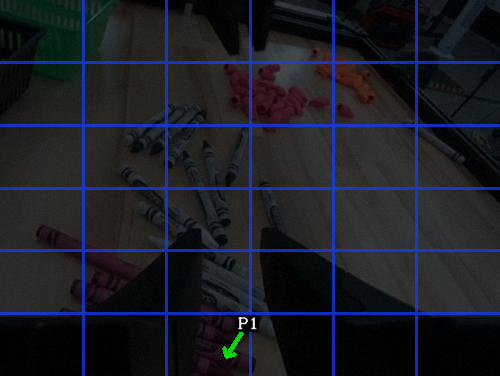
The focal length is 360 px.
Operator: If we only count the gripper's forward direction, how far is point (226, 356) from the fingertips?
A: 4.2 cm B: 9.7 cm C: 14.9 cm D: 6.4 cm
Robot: A
